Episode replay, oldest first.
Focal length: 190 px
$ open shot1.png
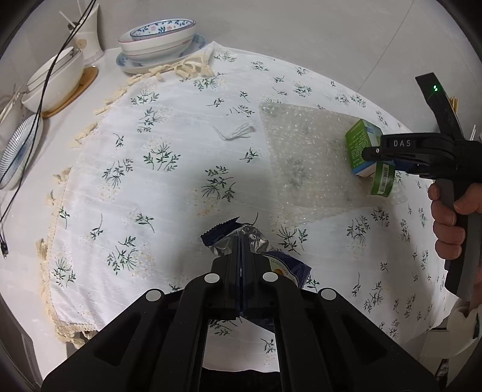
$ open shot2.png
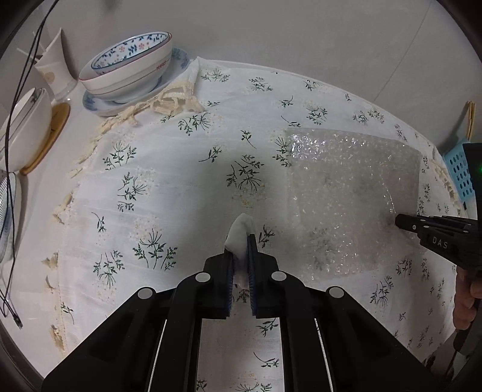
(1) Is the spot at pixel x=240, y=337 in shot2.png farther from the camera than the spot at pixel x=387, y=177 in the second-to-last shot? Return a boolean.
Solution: False
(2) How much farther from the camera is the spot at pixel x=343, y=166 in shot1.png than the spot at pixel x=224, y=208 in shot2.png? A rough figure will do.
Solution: 2 inches.
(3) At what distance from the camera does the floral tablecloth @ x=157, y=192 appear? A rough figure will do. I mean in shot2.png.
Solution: Approximately 7 inches.
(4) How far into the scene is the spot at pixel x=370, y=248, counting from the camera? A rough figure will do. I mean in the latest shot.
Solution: Approximately 7 inches.
